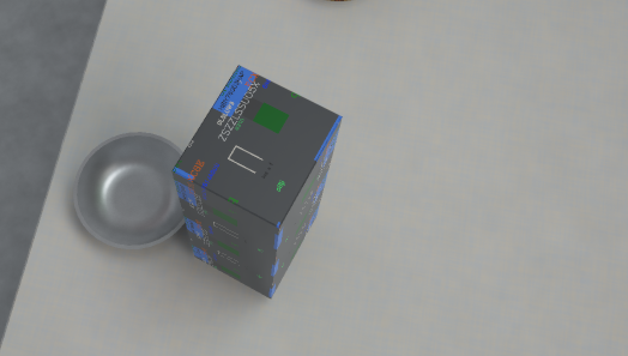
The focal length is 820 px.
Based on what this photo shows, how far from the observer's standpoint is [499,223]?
65.7cm

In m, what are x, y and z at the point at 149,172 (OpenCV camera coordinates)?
(-0.132, -0.005, 0.645)

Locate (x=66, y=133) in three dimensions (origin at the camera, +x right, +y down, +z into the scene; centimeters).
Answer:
(-20.3, -3.6, 65.5)

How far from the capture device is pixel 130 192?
0.639 meters

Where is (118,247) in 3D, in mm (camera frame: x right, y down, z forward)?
(-147, 52, 604)

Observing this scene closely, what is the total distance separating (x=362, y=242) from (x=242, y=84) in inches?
8.71

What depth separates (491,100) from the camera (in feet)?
2.271

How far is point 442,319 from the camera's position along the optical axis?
62.8 cm

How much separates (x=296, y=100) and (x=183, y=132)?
0.729 feet

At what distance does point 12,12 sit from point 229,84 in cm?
109.6

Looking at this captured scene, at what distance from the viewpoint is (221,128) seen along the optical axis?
45.4 centimetres

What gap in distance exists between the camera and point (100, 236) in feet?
1.987

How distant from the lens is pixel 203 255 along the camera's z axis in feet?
1.996

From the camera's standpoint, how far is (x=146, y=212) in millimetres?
634

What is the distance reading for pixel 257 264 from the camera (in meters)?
0.541
